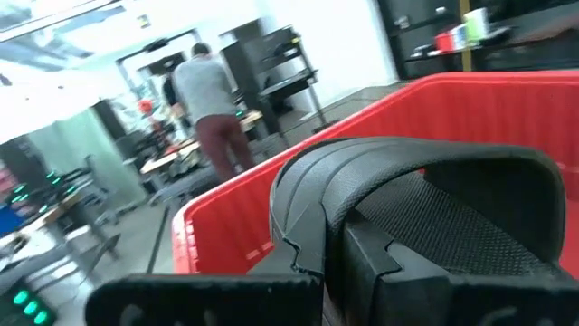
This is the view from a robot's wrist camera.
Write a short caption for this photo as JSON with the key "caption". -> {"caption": "A close-up in a bright workspace, with a person standing in the blurry background"}
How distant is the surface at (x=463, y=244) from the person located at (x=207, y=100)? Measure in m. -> 2.73
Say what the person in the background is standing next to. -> a table
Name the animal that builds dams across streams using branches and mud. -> beaver
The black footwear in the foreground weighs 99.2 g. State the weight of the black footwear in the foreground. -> 99.2 g
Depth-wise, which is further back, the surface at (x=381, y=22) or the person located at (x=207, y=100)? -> surface at (x=381, y=22)
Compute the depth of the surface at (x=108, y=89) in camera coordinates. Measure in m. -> 4.05
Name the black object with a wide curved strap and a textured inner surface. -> a sandal
